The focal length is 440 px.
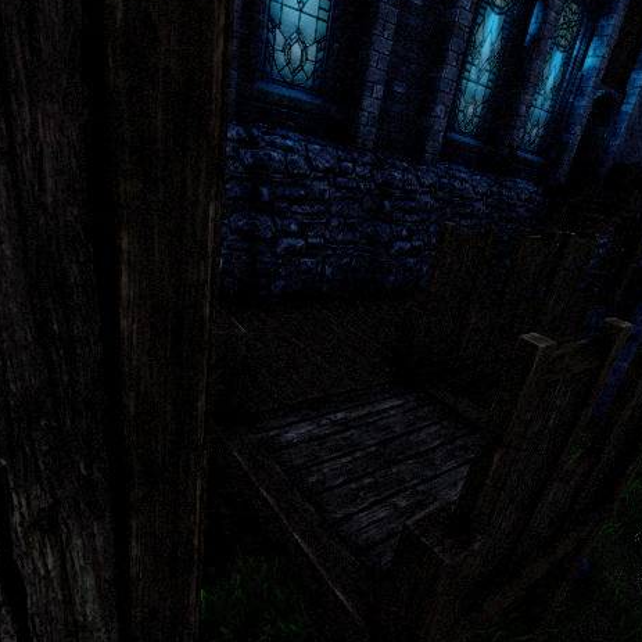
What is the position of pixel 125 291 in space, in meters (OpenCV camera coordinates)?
(-0.34, -0.05, 0.80)

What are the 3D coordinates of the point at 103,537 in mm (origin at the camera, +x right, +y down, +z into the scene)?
(-498, 501, 1016)

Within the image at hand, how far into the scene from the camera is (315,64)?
8.47 meters

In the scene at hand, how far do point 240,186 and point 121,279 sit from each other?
7437 mm

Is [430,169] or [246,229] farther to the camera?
[430,169]

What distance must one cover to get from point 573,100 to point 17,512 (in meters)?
15.9

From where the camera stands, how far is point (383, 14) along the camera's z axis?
327 inches

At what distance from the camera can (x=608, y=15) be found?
12.2 m

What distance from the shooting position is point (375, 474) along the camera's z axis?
4.44 m

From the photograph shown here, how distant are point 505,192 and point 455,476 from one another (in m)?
9.75

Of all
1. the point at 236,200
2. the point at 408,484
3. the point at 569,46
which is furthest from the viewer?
the point at 569,46

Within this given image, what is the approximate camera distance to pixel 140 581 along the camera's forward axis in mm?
1074

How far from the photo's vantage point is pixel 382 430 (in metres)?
5.21

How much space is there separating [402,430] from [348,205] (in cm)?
538

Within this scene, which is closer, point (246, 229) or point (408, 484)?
point (408, 484)

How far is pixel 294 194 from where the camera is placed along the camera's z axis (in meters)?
8.32

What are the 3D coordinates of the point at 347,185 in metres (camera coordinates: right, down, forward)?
(0.56, -2.65, 9.01)

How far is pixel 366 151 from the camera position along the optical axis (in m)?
9.62

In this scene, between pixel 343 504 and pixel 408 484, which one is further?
pixel 408 484

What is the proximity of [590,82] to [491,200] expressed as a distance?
4.76 metres

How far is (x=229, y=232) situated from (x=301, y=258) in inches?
59.8

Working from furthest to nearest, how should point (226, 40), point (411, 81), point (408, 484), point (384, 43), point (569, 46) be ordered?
point (569, 46) → point (411, 81) → point (384, 43) → point (408, 484) → point (226, 40)

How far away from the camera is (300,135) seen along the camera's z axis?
8766 millimetres
